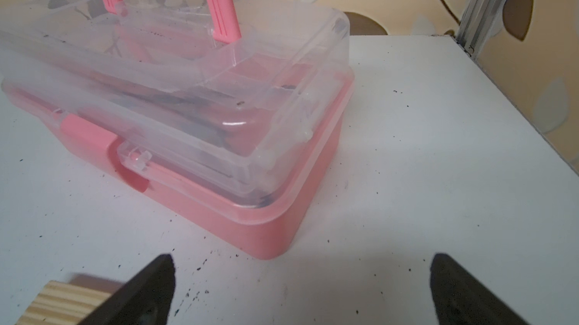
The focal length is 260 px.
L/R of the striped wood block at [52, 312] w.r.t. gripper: Left
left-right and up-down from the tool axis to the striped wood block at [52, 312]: 15.2 cm left, 7.9 cm down
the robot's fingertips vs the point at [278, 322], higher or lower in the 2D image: Higher
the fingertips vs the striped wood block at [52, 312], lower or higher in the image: Higher
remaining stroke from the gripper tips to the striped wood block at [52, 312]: 3.0 cm
